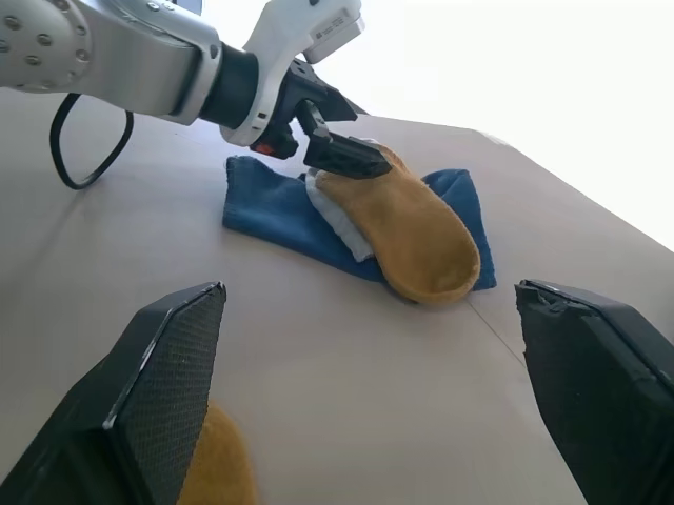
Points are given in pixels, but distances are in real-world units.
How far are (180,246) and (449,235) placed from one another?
19.2 centimetres

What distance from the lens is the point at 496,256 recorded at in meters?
0.385

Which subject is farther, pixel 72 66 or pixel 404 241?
pixel 404 241

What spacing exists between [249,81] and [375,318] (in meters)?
0.171

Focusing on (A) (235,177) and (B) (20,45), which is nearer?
(B) (20,45)

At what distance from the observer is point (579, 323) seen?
0.073 metres

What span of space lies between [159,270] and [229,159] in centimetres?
12.8

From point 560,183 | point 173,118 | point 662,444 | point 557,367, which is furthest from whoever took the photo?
point 560,183

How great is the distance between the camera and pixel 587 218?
1.738 feet

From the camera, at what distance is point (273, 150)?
11.98 inches

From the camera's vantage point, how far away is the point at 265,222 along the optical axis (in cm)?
32.0

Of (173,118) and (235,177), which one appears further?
(235,177)

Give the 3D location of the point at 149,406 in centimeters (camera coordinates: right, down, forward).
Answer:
(-2.7, 2.3, 6.2)

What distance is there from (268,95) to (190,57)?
4.9 centimetres

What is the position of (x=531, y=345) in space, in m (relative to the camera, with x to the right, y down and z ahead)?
(0.045, 0.020, 0.091)

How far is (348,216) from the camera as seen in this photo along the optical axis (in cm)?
32.6

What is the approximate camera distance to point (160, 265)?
263 mm

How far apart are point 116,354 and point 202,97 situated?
0.213 metres

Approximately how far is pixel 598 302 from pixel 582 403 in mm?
19

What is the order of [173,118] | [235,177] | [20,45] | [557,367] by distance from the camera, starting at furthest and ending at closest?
1. [235,177]
2. [173,118]
3. [20,45]
4. [557,367]

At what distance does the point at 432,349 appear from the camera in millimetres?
266

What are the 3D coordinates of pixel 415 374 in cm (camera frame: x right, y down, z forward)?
(5.0, 7.1, 24.5)

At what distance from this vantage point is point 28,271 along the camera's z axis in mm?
231
